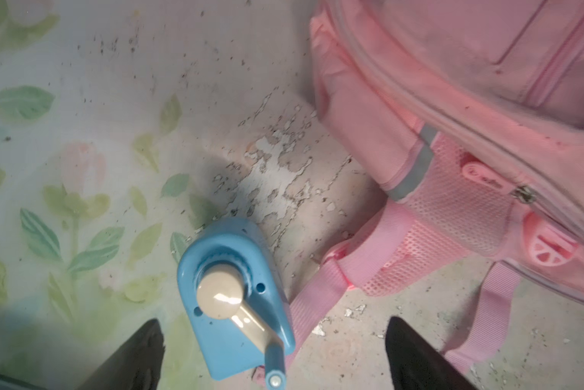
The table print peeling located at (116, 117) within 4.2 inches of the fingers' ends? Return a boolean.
False
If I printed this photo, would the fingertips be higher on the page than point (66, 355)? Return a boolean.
True
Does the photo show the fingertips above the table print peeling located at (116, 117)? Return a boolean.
False
